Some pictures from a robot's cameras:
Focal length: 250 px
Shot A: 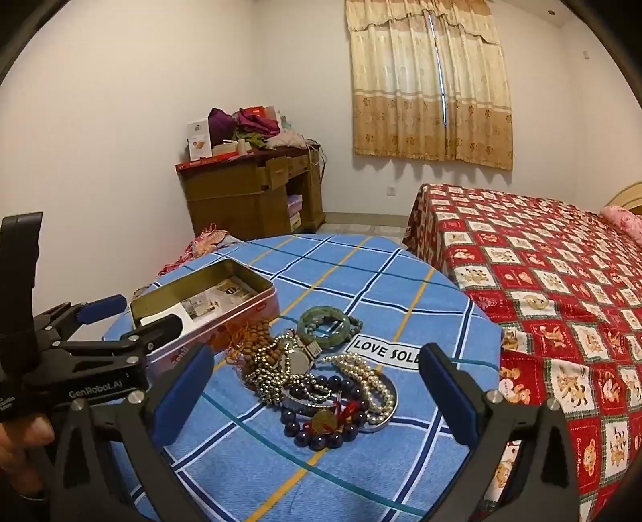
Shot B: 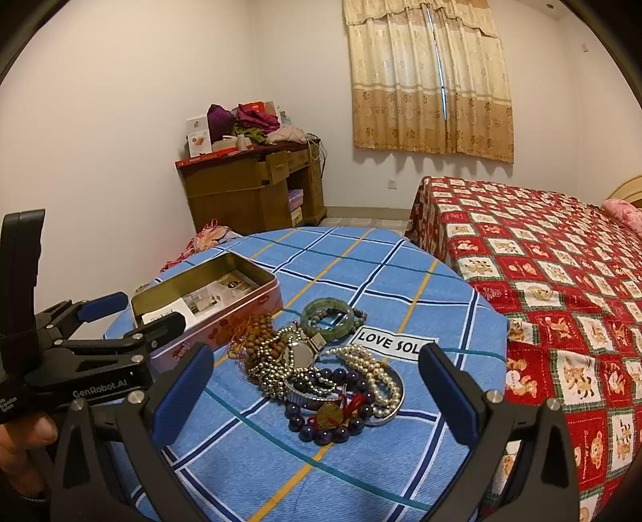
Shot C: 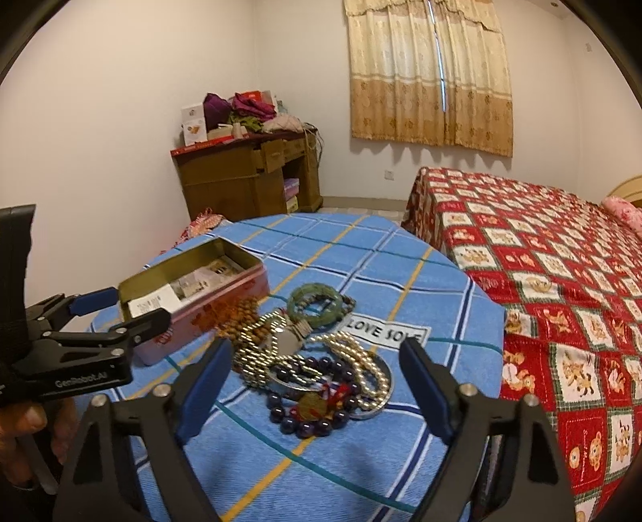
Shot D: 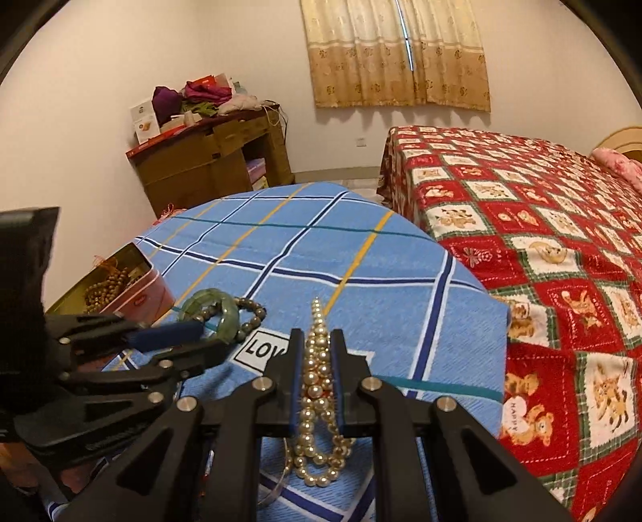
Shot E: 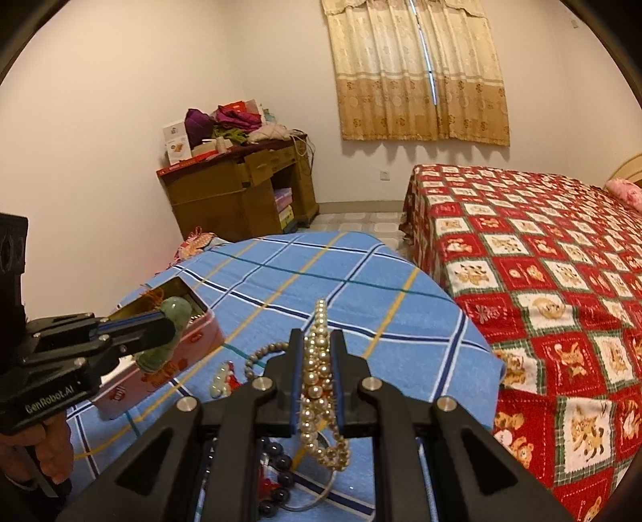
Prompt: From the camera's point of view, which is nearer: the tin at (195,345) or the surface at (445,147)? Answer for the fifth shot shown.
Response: The tin at (195,345).

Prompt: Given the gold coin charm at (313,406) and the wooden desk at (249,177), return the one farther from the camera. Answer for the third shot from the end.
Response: The wooden desk.

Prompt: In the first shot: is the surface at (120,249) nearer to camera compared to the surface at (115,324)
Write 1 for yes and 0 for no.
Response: 0

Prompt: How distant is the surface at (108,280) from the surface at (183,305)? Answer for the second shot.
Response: About 0.999 m.

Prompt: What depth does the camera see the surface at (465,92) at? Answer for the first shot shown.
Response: About 1.326 m.

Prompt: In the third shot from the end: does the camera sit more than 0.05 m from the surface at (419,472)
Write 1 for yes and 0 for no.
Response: 1

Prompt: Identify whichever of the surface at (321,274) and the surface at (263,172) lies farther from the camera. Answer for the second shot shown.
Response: The surface at (263,172).

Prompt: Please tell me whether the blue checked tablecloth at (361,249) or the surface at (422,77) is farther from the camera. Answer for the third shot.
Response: The surface at (422,77).

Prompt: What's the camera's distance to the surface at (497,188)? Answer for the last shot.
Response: About 0.658 m.

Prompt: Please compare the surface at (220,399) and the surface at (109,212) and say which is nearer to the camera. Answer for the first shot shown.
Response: The surface at (220,399).

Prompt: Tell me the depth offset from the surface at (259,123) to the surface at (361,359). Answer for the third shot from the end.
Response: About -1.204 m.

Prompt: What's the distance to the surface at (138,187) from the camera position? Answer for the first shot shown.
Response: About 1.027 m.

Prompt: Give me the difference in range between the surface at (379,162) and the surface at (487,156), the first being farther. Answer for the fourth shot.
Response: About 1.477 m.

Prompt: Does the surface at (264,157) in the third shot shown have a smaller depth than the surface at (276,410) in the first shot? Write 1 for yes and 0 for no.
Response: 0

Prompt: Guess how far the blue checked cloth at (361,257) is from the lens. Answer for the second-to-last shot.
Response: About 0.218 m.

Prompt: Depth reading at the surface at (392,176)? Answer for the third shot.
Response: About 2.051 m.

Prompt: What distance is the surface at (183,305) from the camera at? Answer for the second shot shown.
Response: About 0.354 m.

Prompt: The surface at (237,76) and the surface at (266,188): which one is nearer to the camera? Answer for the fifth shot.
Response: The surface at (266,188).

